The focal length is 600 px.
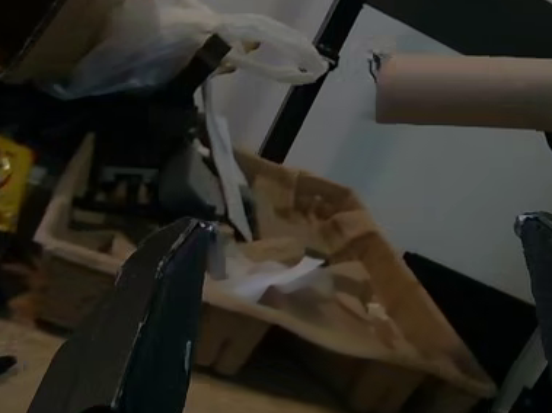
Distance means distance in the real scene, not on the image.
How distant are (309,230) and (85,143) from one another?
25.6cm

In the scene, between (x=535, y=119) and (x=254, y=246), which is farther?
(x=254, y=246)

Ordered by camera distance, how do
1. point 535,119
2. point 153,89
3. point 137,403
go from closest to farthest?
point 137,403
point 535,119
point 153,89

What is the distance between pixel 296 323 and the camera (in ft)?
1.151

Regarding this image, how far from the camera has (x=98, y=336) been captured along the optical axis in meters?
0.076

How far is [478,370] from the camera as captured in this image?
0.398m

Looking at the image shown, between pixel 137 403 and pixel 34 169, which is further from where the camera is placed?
pixel 34 169

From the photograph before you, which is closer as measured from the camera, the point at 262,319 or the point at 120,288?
the point at 120,288

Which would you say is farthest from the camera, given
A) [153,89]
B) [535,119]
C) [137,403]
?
[153,89]

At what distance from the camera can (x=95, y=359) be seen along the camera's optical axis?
72 millimetres

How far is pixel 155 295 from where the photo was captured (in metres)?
0.082

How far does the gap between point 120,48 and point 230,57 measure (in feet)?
0.299

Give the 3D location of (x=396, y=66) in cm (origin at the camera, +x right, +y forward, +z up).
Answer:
(7.0, 33.2, 8.1)

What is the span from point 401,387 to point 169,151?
23.3cm

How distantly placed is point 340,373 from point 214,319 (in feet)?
0.325

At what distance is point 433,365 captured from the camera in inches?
14.88

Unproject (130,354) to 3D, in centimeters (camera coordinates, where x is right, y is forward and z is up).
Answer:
(-1.7, 7.2, -1.7)

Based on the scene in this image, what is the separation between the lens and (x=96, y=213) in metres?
0.408

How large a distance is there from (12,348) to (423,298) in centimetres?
30.0

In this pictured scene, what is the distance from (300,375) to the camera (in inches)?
15.69

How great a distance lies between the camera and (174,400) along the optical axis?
8.6cm

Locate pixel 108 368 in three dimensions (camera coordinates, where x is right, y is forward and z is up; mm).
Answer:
(-19, 71, -18)
